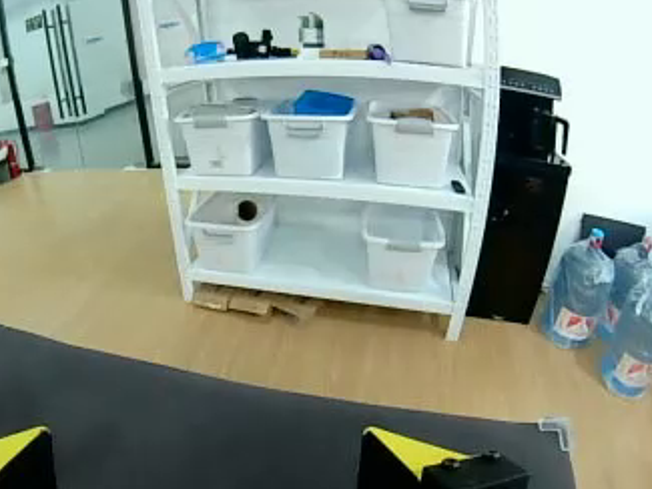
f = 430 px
[request] How far away does the point at [197, 143] sit from the point where this was shot, in cm? No need to be exact.
[reply] 143 cm
[request] Looking at this photo, what's the depth of the point at [91, 49], in cm? No need to be exact.
[reply] 304 cm
[request] How far off is the point at [1, 21] from whoever took this picture, in cm? No need to be exact.
[reply] 285 cm
[request] Could you check which is nearer to the camera, the point at [131, 209] or the point at [370, 399]?
[reply] the point at [370, 399]
[request] Kindly provide the distance between the point at [141, 379] and the point at [390, 147]. In cm, please. No need to be exact.
[reply] 114 cm
[request] how far away is the point at [141, 379] from the camera in this shot
In cm, please. No need to be exact.
[reply] 40 cm
[request] Please report the distance between the lens and the point at [390, 147]. In cm, please. No need to be exact.
[reply] 136 cm
